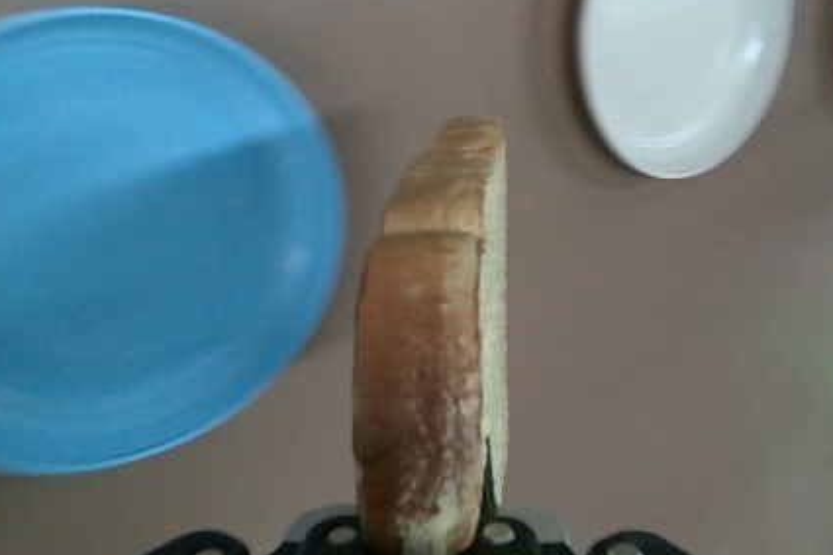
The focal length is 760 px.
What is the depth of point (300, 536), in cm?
12.1
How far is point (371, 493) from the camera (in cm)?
10.9
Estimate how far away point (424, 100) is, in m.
0.42
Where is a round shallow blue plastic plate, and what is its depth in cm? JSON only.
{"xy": [97, 193], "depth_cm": 32.6}
